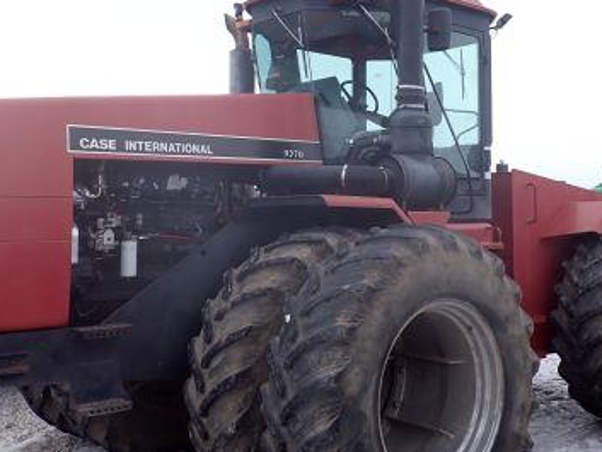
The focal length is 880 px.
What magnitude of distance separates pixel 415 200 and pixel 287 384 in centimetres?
165

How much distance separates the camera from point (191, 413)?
3.79 metres

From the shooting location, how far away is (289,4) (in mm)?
5091

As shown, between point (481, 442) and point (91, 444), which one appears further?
point (91, 444)

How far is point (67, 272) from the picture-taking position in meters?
3.85

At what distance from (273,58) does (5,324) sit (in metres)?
2.35

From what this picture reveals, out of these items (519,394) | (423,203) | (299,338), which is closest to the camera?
(299,338)

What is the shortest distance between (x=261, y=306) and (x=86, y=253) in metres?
0.95

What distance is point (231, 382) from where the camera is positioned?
364 centimetres

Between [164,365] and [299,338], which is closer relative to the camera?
[299,338]

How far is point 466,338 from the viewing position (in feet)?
13.6

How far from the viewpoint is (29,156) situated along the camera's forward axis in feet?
12.5

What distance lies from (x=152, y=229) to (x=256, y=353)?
104 centimetres

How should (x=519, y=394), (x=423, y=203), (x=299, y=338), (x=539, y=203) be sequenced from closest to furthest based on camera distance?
(x=299, y=338) → (x=519, y=394) → (x=423, y=203) → (x=539, y=203)

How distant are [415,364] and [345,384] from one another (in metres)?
1.11

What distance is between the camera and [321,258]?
152 inches

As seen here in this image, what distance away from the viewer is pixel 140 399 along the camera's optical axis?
5135 mm

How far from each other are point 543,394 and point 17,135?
4661mm

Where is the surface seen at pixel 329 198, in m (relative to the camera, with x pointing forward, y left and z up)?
(4.05, -0.13, 0.13)

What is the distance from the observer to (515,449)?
160 inches

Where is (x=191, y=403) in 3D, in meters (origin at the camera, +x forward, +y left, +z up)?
(3.80, 0.46, -0.74)

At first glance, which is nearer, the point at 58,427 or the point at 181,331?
the point at 181,331

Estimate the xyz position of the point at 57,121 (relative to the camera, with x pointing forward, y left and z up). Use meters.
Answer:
(3.92, 1.07, 0.46)
